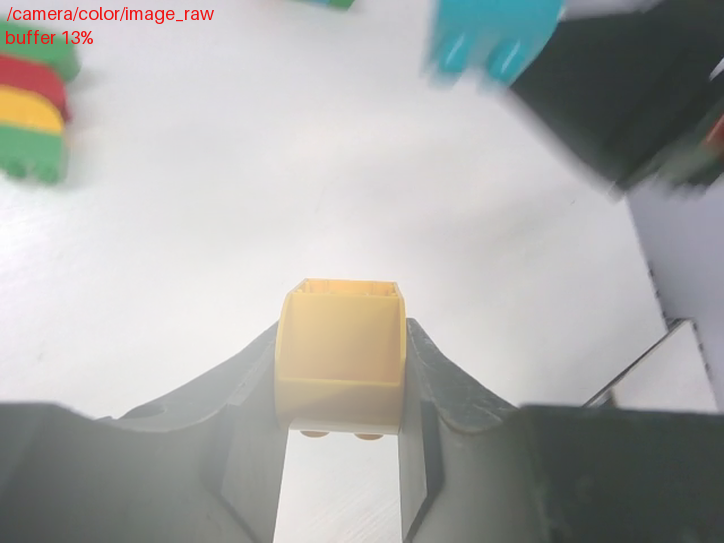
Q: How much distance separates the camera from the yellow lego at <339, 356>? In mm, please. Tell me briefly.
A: Roughly 120 millimetres.
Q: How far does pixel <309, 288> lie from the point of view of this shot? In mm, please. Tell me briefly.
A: Around 142 millimetres.
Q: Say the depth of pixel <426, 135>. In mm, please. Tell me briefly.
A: The depth is 399 millimetres.
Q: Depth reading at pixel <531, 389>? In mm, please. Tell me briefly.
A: Looks like 437 millimetres.
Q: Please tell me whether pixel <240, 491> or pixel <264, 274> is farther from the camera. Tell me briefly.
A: I'd go with pixel <264, 274>.
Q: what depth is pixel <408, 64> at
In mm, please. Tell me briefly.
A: 396 millimetres from the camera.
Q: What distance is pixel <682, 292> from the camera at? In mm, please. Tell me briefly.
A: Maybe 569 millimetres.
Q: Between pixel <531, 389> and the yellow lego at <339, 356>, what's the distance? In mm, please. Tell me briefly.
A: I'd say 374 millimetres.
